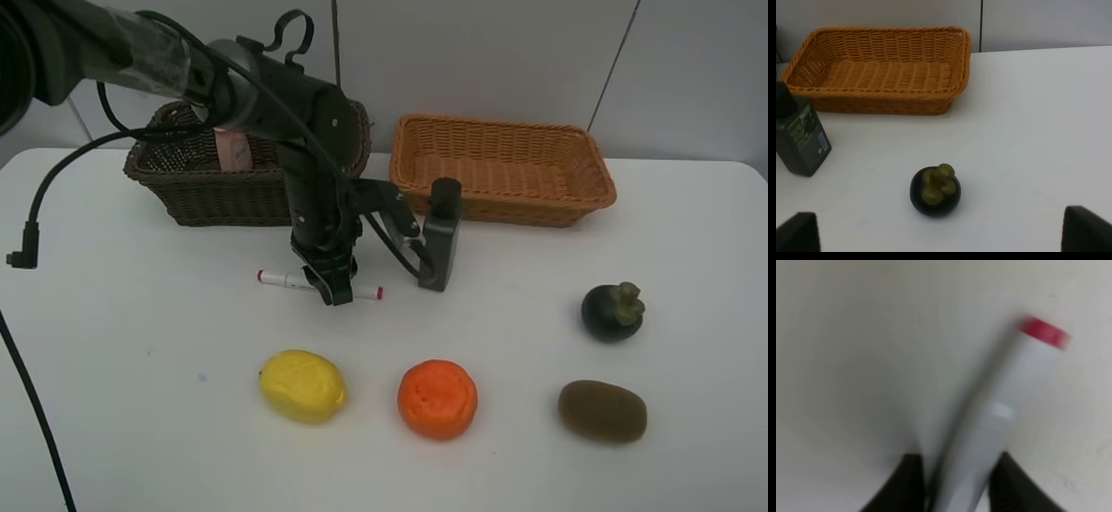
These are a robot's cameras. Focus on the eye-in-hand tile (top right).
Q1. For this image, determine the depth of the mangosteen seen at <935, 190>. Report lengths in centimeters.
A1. roughly 40cm

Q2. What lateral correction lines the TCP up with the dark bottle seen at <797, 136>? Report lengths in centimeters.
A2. left by 17cm

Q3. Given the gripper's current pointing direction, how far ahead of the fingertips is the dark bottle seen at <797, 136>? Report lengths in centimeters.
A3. roughly 31cm

